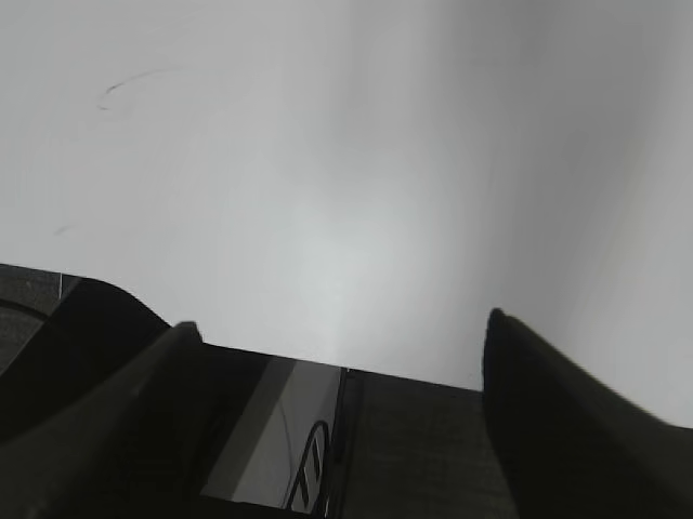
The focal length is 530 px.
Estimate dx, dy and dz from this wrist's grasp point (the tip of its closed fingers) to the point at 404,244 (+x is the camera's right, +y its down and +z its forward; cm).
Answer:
(2.7, -2.3, 12.8)

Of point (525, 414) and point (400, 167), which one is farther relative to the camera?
point (400, 167)

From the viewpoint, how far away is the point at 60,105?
0.832 feet

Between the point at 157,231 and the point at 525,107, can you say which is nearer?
the point at 525,107

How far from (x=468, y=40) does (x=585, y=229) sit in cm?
9.8

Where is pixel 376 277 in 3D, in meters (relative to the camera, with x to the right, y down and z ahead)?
(0.013, 0.018, 0.254)

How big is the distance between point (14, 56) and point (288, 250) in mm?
157

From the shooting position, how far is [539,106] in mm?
229

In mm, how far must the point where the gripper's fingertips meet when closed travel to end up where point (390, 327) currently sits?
140

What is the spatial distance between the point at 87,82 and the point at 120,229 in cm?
7.0

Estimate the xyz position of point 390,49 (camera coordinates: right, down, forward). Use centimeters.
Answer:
(1.8, -8.3, 23.1)

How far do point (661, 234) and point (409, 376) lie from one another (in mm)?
131

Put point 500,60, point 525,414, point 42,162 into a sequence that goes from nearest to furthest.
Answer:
point 525,414, point 500,60, point 42,162

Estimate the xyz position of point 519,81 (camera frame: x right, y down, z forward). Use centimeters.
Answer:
(7.3, -6.8, 22.8)

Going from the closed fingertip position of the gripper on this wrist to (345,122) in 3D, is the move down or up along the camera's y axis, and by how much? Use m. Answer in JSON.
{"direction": "up", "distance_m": 0.079}

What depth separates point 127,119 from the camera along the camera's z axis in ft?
0.824

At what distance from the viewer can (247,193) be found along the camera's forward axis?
25.2cm

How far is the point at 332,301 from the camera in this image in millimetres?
259

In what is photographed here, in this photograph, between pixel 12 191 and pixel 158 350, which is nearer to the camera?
pixel 158 350

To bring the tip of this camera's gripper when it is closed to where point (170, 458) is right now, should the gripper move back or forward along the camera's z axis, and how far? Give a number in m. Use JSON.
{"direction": "back", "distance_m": 0.023}

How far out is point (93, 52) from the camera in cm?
24.6

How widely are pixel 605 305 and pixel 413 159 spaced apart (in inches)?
4.34

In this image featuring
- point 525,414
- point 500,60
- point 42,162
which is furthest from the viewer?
point 42,162

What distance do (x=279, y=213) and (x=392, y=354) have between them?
0.289 feet

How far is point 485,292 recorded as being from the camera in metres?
0.249

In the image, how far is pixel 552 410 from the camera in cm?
8.8

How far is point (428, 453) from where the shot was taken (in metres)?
0.972
